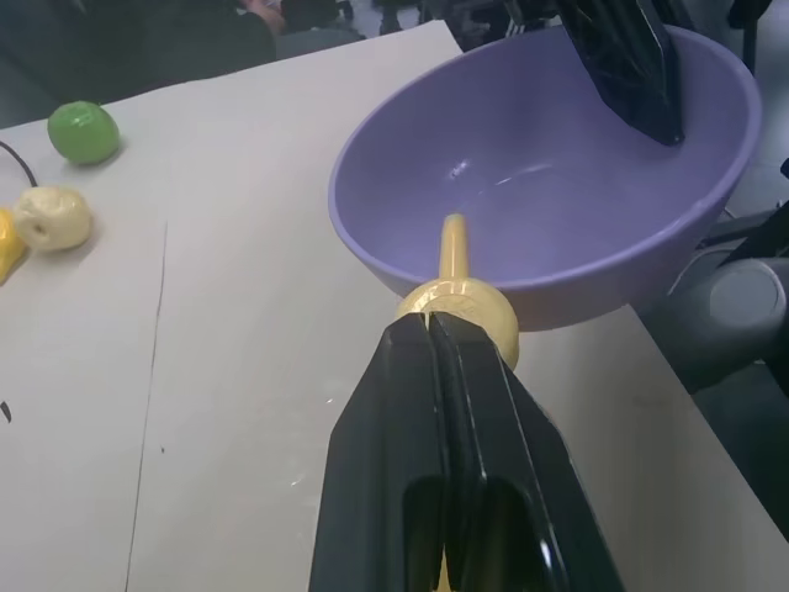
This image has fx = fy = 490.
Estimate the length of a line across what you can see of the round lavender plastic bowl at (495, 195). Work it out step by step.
True size ~ 13.1 cm
Edge pixels: (348, 245), (759, 108)
Apparent size = sqrt((759 - 348)**2 + (245 - 108)**2) = 433 px
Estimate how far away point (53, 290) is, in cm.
46.6
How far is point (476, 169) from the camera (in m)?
0.235
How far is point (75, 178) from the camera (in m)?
0.585
